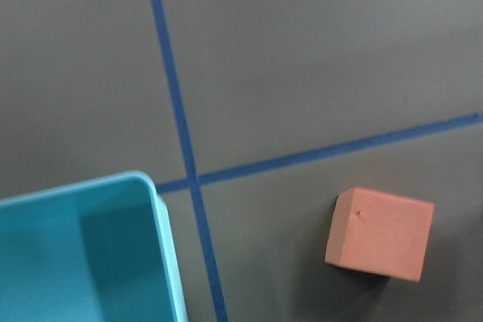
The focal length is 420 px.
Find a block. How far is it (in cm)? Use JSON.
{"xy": [379, 232], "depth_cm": 32.8}
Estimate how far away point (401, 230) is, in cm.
32.7
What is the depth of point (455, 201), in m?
0.384
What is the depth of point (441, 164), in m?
0.385
